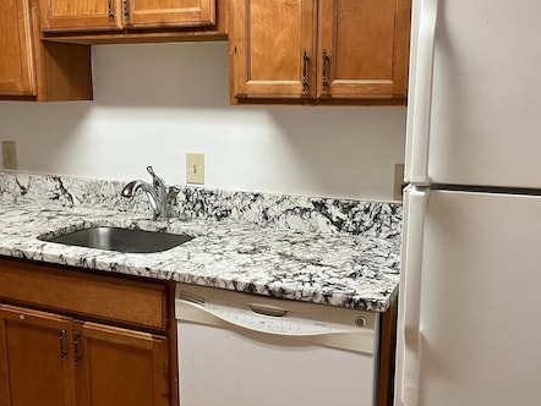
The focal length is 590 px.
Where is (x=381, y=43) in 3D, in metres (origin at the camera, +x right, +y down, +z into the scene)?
(0.30, -0.44, 1.63)

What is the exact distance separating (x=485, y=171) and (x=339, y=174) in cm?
82

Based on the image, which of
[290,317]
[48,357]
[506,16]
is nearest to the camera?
[506,16]

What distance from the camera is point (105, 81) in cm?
235

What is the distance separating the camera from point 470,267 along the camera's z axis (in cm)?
130

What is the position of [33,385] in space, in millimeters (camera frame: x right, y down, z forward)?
(-786, 607, 1951)

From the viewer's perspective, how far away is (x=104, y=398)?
6.07 feet

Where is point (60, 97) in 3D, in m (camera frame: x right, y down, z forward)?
(-0.79, -0.40, 2.21)

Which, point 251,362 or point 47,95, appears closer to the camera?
point 251,362

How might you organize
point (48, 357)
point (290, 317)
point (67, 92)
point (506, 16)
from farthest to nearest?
point (67, 92)
point (48, 357)
point (290, 317)
point (506, 16)

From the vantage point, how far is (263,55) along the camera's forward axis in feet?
5.74

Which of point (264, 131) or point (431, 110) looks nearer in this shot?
point (431, 110)

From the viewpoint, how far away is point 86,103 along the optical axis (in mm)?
2399

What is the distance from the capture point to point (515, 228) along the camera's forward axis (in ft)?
4.12

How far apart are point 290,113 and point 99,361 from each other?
1037mm

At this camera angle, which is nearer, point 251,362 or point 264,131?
point 251,362

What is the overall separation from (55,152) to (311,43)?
4.34 feet

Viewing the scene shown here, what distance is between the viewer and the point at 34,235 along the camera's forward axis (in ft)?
6.61

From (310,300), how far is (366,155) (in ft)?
2.26

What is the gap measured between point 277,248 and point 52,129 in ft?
3.98

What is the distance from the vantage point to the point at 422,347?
1.37 metres

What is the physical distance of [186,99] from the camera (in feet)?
7.30

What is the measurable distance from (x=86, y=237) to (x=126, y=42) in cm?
75
